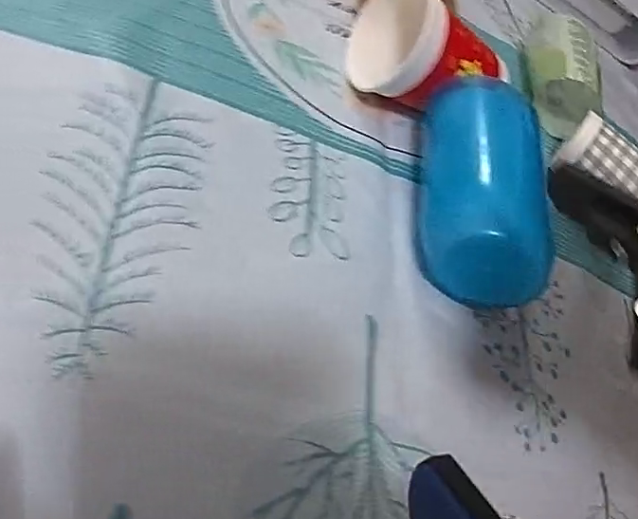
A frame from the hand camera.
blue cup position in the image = (483, 199)
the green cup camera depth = 413 mm
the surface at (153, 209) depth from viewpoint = 226 mm
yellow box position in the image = not visible
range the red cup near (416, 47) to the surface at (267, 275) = 151 mm
